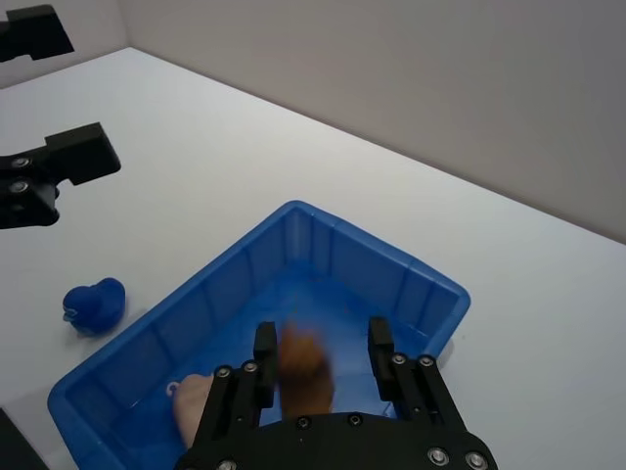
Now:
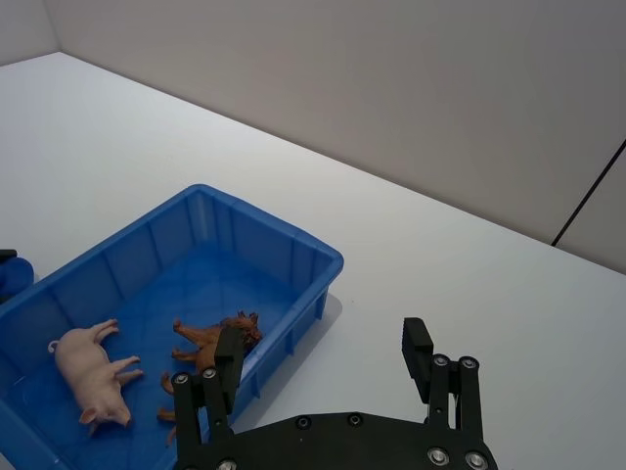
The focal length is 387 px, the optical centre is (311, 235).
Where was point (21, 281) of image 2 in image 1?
[114, 305]
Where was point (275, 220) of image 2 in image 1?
[385, 247]
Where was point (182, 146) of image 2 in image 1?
[260, 149]
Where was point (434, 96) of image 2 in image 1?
[560, 97]
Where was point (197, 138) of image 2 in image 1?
[275, 140]
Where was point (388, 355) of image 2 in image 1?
[514, 406]
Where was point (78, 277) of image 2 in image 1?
[179, 309]
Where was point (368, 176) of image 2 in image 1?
[464, 184]
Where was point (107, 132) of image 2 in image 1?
[183, 134]
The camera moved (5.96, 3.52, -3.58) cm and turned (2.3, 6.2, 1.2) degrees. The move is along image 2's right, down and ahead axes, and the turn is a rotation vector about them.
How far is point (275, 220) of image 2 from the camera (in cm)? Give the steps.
In image 1: (385, 247)
Lens distortion: small
With the camera's turn undone = (385, 247) rotated by (-2.3, -6.2, -1.2) degrees = (343, 261)
Parallax in x = 343 - 275 = 68 px
Pixels from centre = 343 - 311 = 32 px
Depth = (focal length · move right - pixels from centre · move ahead) / parallax = (387 · 5.96 - 32 · (-3.58)) / 68 = (2306.52 - (-114.56)) / 68 = 2421.08 / 68 = 35.6 cm
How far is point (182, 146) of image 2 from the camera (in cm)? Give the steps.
In image 1: (260, 149)
Lens distortion: small
With the camera's turn undone = (260, 149) rotated by (-2.3, -6.2, -1.2) degrees = (216, 165)
Parallax in x = 216 - 182 = 34 px
Pixels from centre = 216 - 311 = -95 px
Depth = (focal length · move right - pixels from centre · move ahead) / parallax = (387 · 5.96 - (-95) · (-3.58)) / 34 = (2306.52 - 340.1) / 34 = 1966.42 / 34 = 57.8 cm
